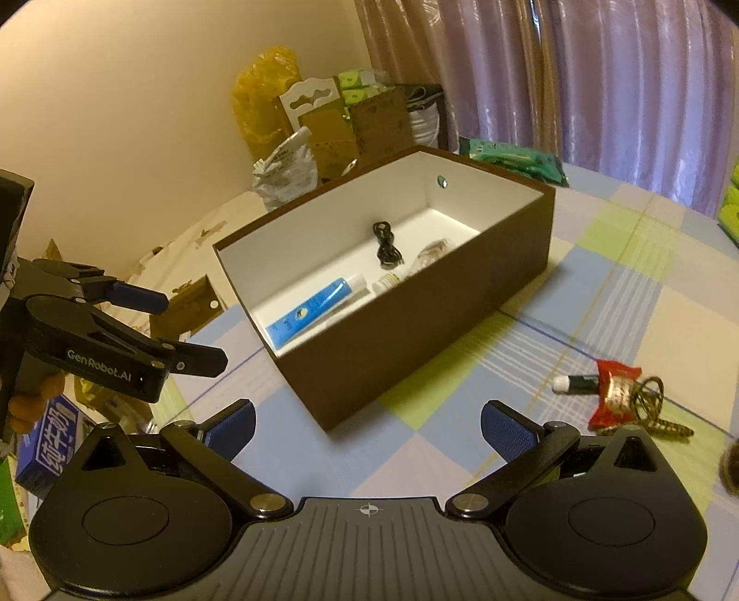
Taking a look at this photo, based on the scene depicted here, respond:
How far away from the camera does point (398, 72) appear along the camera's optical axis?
1624mm

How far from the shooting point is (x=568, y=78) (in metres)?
0.964

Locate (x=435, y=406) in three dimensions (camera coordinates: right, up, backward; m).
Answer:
(0.066, -0.083, -0.318)

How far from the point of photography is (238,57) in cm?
124.7

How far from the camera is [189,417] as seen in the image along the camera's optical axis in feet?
1.195

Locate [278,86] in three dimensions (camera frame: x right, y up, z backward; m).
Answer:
(-0.399, 1.050, -1.262)

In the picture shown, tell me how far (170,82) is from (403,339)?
1.666m

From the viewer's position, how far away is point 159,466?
7.6 cm

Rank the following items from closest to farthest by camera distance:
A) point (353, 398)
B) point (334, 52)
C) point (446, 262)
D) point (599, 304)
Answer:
point (446, 262)
point (353, 398)
point (599, 304)
point (334, 52)

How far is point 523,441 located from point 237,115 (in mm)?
1778

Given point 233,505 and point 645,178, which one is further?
point 645,178

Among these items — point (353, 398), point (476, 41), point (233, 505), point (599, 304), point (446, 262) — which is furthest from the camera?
point (476, 41)

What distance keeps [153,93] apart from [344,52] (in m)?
1.105

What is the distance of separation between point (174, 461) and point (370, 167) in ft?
1.561

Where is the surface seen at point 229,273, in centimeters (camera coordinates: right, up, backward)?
(-18.4, 6.1, -43.5)

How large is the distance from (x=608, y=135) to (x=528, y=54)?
19.19 inches

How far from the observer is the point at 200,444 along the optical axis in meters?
0.076

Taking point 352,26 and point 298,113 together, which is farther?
point 352,26

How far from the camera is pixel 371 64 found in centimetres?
162.1

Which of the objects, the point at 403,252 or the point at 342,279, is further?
the point at 403,252

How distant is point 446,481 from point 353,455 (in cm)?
8.8

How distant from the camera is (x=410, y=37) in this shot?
1.371 meters

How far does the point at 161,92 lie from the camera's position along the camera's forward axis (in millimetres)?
1117
